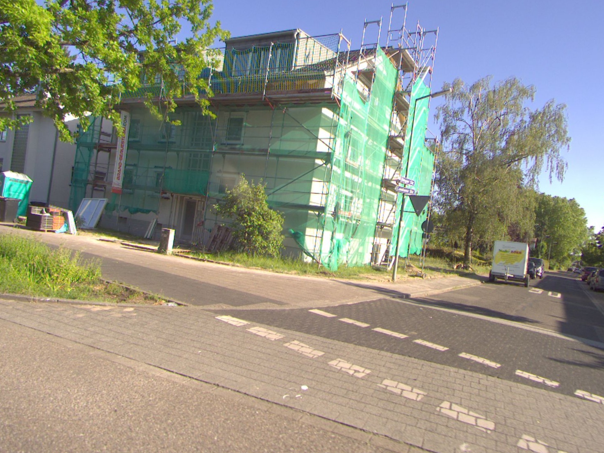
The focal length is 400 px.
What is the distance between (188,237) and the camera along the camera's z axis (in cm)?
2063

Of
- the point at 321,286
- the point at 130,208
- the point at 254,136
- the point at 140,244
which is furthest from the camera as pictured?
the point at 130,208

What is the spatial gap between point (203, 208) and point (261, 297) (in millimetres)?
12954

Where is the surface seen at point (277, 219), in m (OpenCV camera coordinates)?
(-0.87, -0.25, 14.99)

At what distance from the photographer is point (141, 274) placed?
907 cm

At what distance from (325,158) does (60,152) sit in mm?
20944

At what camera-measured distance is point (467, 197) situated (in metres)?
32.6

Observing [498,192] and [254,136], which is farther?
[498,192]

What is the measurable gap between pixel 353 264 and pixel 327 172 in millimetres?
3980

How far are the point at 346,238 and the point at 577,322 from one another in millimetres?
10425

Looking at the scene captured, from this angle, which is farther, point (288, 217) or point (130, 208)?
point (130, 208)

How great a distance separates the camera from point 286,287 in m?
9.66

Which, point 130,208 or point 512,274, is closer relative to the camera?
point 130,208

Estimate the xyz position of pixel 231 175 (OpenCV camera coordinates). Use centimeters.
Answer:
(-301, -212, 1765)

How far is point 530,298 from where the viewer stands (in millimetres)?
16585

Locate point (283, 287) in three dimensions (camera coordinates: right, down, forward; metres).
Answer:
(-0.43, 1.39, 9.48)

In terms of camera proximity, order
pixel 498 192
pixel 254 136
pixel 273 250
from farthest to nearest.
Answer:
pixel 498 192 → pixel 254 136 → pixel 273 250

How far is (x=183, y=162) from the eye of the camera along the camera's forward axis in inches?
819

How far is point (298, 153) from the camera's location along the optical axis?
52.0 ft

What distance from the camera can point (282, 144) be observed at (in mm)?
17472

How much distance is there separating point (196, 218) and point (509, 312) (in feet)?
48.1

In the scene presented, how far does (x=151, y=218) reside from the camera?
21848 millimetres

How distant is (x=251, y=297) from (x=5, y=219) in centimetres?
1599
